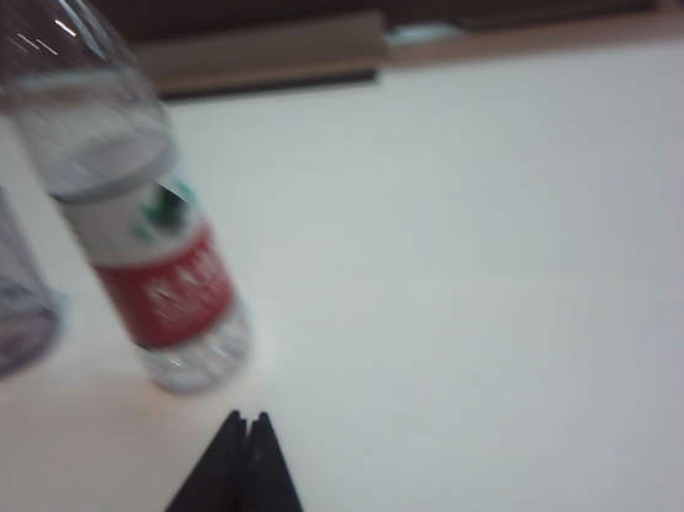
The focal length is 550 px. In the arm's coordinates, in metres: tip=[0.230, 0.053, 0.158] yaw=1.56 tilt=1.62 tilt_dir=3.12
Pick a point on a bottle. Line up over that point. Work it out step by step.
Bottle: pixel (126, 193)
Spot straight below the gripper: below the image
Error right in the image ≈ -0.074 m
Error up in the image ≈ 0.151 m
Image right, in the arm's axes = (cos(yaw), sin(yaw)) = (cos(1.56), sin(1.56)) = (0.011, 1.000)
Image up, in the arm's axes = (-sin(yaw), cos(yaw)) = (-1.000, 0.011)
Move = error right × image right + error up × image up = -0.074 × (0.011, 1.000) + 0.151 × (-1.000, 0.011) = (-0.152, -0.072) m
New position = tip + move = (0.230, 0.053) + (-0.152, -0.072) = (0.078, -0.019) m
Distance to move = √((-0.152)² + (-0.072)²) = 0.168 m
Lined up to begin with (within 0.02 m)? 0.168 ≥ 0.02, so no
